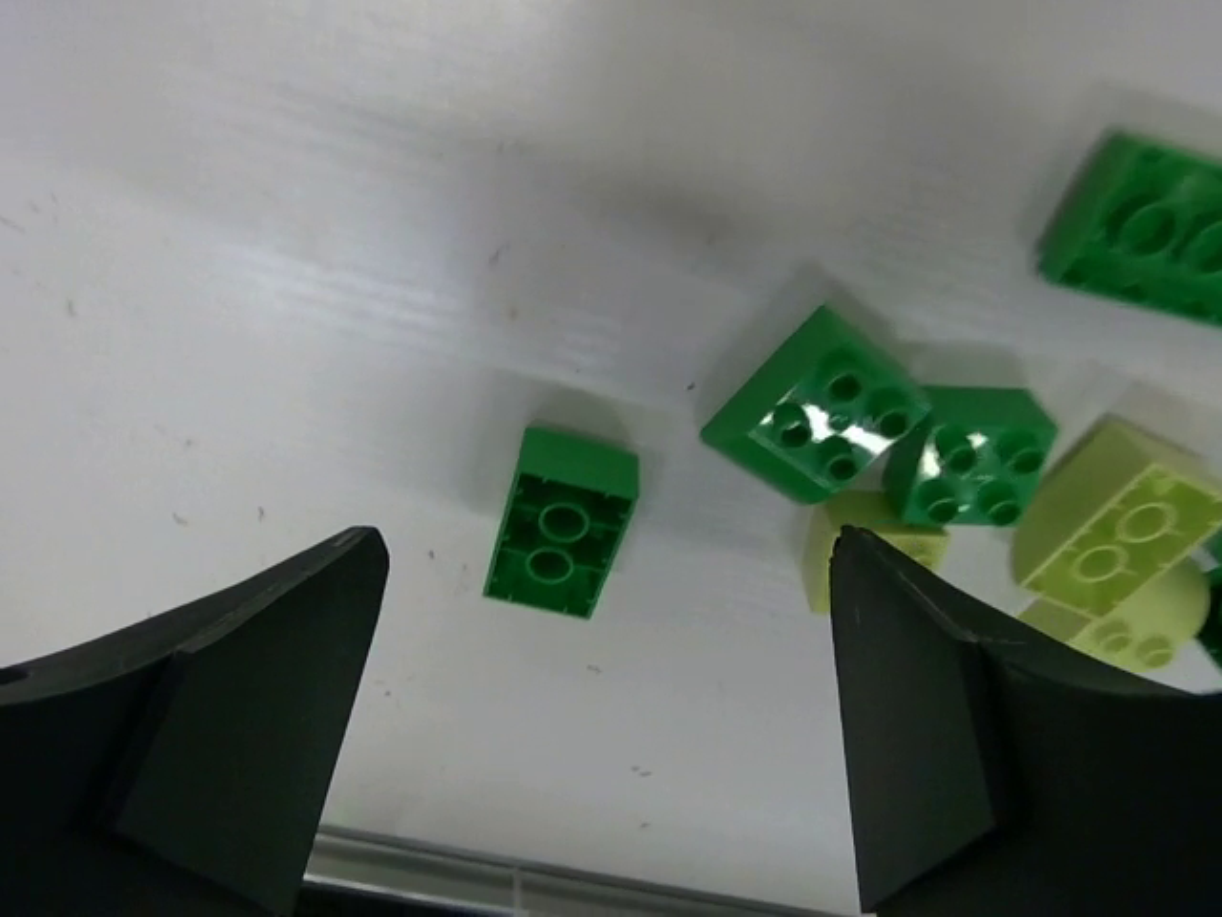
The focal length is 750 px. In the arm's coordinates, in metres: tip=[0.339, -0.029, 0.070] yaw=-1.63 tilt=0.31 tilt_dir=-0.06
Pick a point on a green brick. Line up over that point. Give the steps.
Green brick: at (575, 491)
Going straight down, the gripper lands at: (590, 405)
Gap right in the picture ≈ -0.003 m
Gap up in the picture ≈ -0.015 m
Picture right, in the arm's axes = (cos(yaw), sin(yaw)) = (cos(-1.63), sin(-1.63)) = (-0.059, -0.998)
Picture up, in the arm's axes = (-sin(yaw), cos(yaw)) = (0.998, -0.059)
Move = gap right * picture right + gap up * picture up = -0.003 * (-0.059, -0.998) + (-0.015) * (0.998, -0.059) = (-0.015, 0.004) m
New position = tip + move = (0.339, -0.029) + (-0.015, 0.004) = (0.324, -0.025) m
Distance to move = sqrt((-0.015)^2 + 0.004^2) = 0.016 m
Lined up before the move (within 0.02 m)? 0.016 < 0.02, so yes
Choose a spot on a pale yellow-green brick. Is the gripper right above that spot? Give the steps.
Pale yellow-green brick: at (854, 507)
Going straight down, the gripper lands at: (590, 405)
Gap right in the picture ≈ 0.074 m
Gap up in the picture ≈ -0.027 m
Picture right, in the arm's axes = (cos(yaw), sin(yaw)) = (cos(-1.63), sin(-1.63)) = (-0.059, -0.998)
Picture up, in the arm's axes = (-sin(yaw), cos(yaw)) = (0.998, -0.059)
Move = gap right * picture right + gap up * picture up = 0.074 * (-0.059, -0.998) + (-0.027) * (0.998, -0.059) = (-0.031, -0.072) m
New position = tip + move = (0.339, -0.029) + (-0.031, -0.072) = (0.308, -0.101) m
Distance to move = sqrt((-0.031)^2 + (-0.072)^2) = 0.078 m
Lined up (within 0.02 m)? 0.078 >= 0.02, so no
